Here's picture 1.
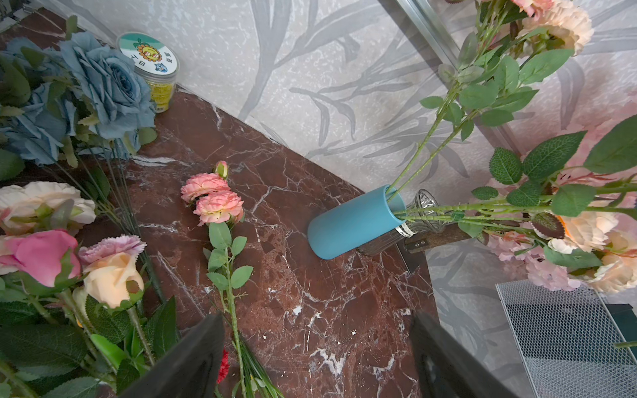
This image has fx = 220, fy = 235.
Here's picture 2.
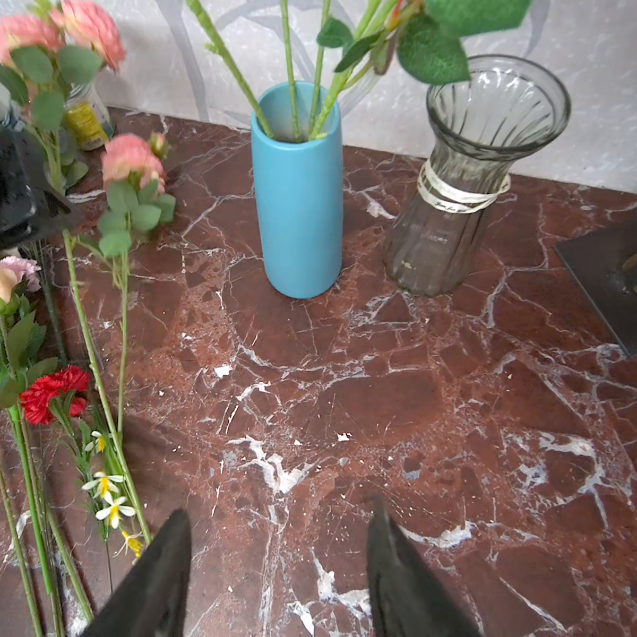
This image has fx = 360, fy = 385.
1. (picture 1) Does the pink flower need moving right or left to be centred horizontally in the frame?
right
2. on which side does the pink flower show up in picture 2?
left
